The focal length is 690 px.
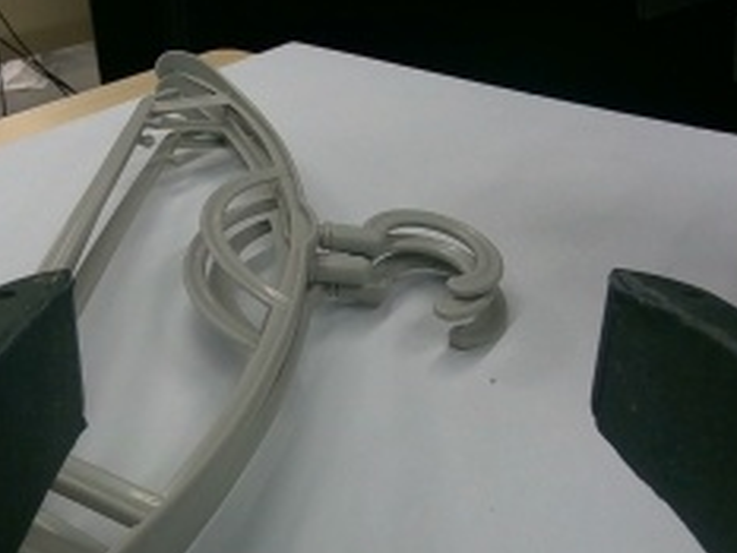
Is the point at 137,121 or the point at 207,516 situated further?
the point at 137,121

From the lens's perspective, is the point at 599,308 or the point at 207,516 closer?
the point at 207,516

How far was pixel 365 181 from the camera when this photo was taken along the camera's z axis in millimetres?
436

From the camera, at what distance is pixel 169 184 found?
1.359 ft

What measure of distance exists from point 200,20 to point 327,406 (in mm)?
1325

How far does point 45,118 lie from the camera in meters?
0.541

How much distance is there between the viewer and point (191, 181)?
41.9cm

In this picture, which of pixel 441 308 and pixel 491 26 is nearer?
pixel 441 308

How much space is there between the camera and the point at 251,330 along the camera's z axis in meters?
0.266

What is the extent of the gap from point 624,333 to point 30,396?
77 millimetres

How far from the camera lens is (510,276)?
1.172ft

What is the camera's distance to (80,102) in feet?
1.889

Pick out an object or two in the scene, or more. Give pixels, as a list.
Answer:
- hangers [248, 273]

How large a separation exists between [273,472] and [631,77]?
955 mm

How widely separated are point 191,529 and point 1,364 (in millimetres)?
143

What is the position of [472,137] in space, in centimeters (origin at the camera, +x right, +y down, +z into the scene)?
(7.3, -10.0, 50.5)

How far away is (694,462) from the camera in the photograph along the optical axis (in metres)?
0.086

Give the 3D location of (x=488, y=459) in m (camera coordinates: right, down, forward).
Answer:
(0.042, 0.066, 0.255)
